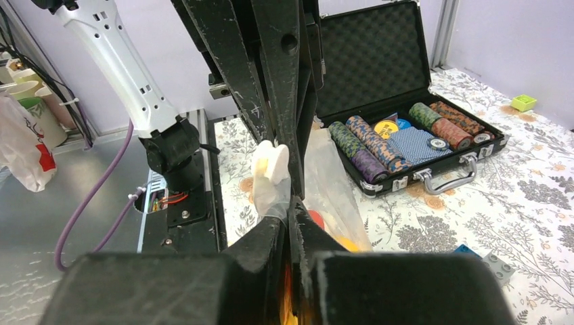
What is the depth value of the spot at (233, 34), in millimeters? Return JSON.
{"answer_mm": 132}

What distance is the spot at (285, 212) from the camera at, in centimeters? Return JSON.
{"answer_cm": 11.5}

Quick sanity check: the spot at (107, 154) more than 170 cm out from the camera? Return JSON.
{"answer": false}

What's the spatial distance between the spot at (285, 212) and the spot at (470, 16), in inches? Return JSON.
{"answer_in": 35.3}

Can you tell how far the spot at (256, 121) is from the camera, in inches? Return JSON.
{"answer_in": 5.8}

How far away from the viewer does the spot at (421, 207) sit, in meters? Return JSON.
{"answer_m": 0.482}

